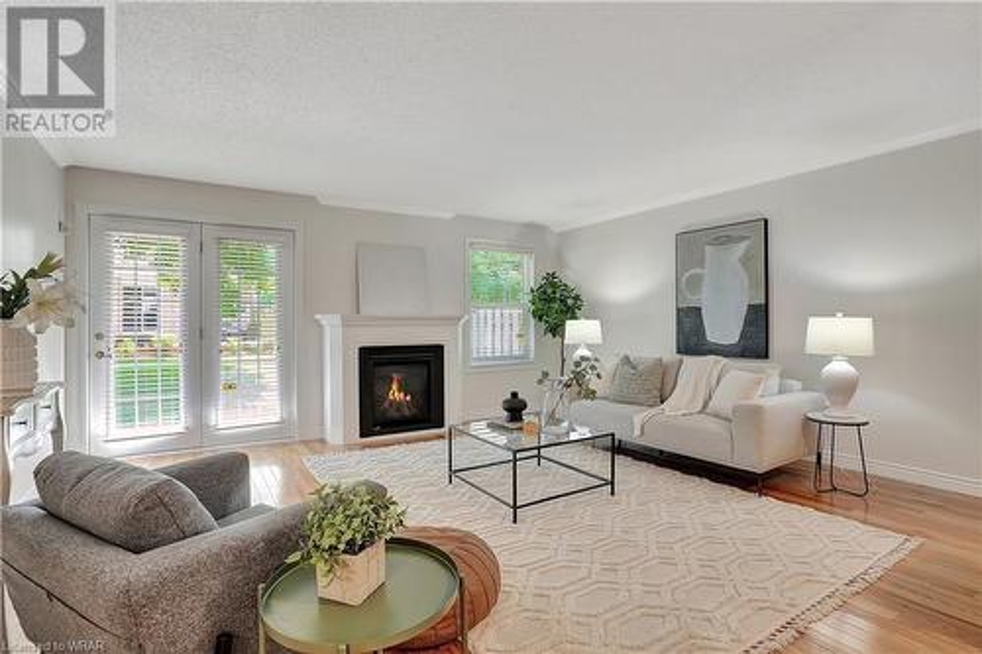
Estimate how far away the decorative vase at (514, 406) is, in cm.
384.6
